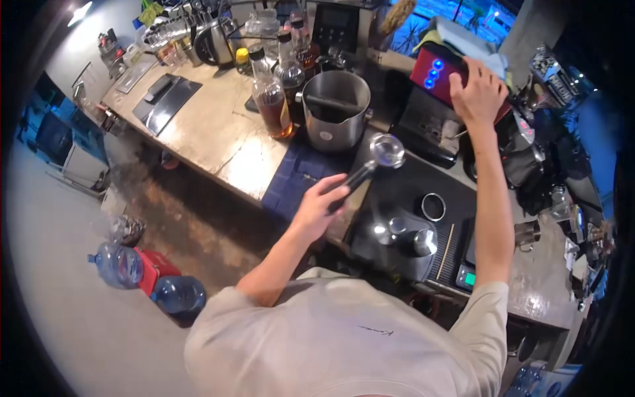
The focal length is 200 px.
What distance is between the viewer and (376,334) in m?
0.21

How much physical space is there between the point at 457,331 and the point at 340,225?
34.3 cm

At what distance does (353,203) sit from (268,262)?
0.24 m

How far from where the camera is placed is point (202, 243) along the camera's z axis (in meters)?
1.43

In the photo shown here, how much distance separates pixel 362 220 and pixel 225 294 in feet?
1.11

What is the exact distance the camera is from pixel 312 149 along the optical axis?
522mm

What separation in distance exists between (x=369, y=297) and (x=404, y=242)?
0.16 m

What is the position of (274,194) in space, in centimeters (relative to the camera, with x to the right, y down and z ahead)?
(-11.1, -0.6, 49.5)

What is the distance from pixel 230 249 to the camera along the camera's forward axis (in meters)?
1.43

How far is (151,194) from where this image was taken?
1.62 m

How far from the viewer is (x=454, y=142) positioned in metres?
0.46

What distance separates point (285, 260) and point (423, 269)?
320 mm

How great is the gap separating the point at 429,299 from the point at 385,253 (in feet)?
3.44

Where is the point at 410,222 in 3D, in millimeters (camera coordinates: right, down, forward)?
(221, 64, 453)

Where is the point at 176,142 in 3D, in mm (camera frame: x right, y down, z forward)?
(-511, -193, 579)

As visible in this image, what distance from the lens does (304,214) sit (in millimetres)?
371

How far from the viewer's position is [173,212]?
149.5cm

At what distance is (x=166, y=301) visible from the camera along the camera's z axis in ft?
3.11
